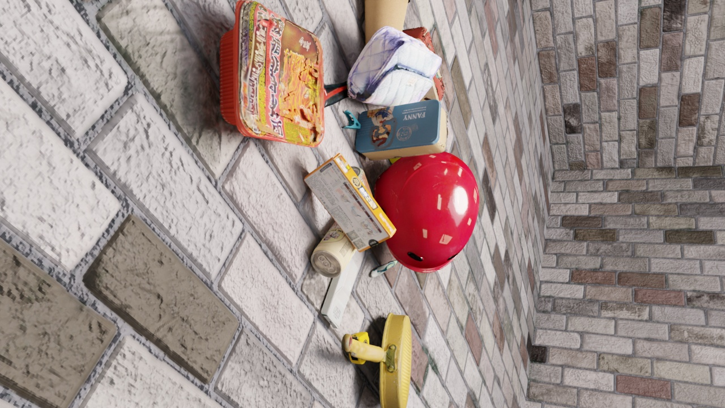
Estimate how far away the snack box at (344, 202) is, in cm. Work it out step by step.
Edge pixels: (321, 164), (381, 243)
Physical size parallel to the image plane ~ 15.5 cm
Size in pixels = sqrt((381 - 321)**2 + (243 - 164)**2) = 99 px
Focal length ~ 520 px
Depth = focal length * physical size / size in pixels = 520 * 15.5 / 99 = 81.4 cm
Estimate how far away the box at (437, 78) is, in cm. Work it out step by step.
Edge pixels: (416, 27), (439, 100)
Physical size parallel to the image plane ~ 16.2 cm
Size in pixels = sqrt((439 - 416)**2 + (100 - 27)**2) = 77 px
Depth = focal length * physical size / size in pixels = 520 * 16.2 / 77 = 109.4 cm
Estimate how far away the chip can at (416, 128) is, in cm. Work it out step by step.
Edge pixels: (391, 132), (447, 132)
Physical size parallel to the image plane ~ 12.6 cm
Size in pixels = 447 - 391 = 56 px
Depth = focal length * physical size / size in pixels = 520 * 12.6 / 56 = 117.0 cm
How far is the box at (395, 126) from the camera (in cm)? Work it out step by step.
Edge pixels: (345, 126), (445, 112)
Physical size parallel to the image plane ~ 18.7 cm
Size in pixels = sqrt((445 - 345)**2 + (126 - 112)**2) = 101 px
Depth = focal length * physical size / size in pixels = 520 * 18.7 / 101 = 96.3 cm
